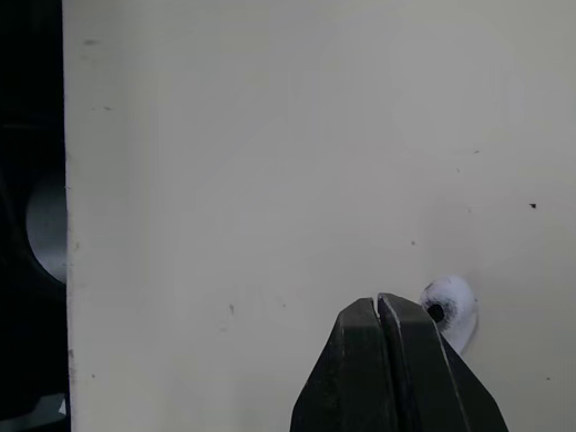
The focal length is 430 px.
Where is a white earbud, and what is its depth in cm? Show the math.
Pixel: (449, 301)
Endpoints: (435, 281), (472, 334)
Size in pixels = sqrt((472 - 435)**2 + (334 - 281)**2) = 65 px
Real size ~ 1.7 cm
Depth = focal length * real size / size in pixels = 430 * 1.7 / 65 = 11.2 cm
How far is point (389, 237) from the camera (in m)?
0.122
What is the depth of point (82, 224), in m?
0.136
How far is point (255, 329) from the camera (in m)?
0.125
